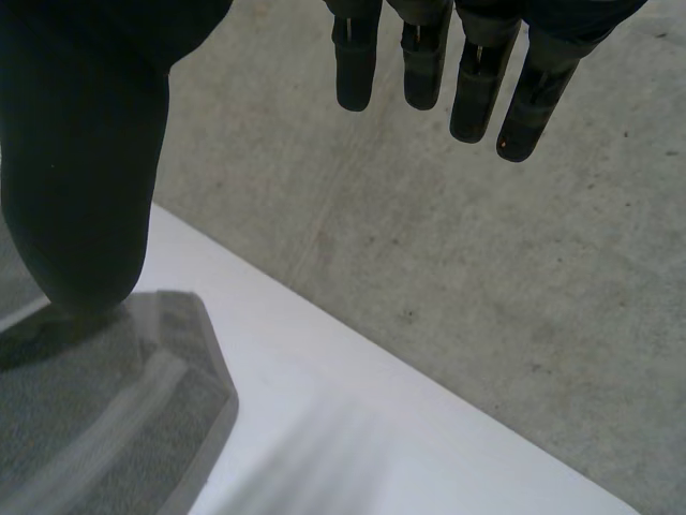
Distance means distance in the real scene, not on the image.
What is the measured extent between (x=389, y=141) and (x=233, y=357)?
398 mm

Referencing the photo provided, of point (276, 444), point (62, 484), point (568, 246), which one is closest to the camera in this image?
point (62, 484)

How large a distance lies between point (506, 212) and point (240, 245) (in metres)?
0.465

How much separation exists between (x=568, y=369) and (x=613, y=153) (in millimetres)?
309

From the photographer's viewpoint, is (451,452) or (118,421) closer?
(118,421)

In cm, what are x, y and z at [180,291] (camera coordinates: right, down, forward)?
(-23.1, 5.4, 61.6)

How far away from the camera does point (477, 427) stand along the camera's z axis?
0.615 metres

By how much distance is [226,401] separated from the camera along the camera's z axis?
0.426m

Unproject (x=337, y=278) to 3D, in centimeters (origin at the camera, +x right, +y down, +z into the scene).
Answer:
(-0.4, 4.2, 72.9)

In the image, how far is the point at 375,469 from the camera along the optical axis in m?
0.447

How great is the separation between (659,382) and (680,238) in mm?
199

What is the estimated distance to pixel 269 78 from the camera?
72.7 cm

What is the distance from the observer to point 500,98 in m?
0.599

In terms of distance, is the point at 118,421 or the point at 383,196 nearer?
the point at 118,421

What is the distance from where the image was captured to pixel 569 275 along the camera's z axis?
1.959 feet

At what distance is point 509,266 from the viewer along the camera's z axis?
2.052 ft

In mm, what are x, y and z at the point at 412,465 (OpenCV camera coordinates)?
(83, 240, 478)

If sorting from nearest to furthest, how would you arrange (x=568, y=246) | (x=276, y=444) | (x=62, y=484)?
(x=62, y=484)
(x=276, y=444)
(x=568, y=246)

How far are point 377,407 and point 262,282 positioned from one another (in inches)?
11.95

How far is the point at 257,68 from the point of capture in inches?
28.84

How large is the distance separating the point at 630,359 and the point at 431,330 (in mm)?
277

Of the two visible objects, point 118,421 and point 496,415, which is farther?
point 496,415

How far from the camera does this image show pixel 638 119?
0.541 meters
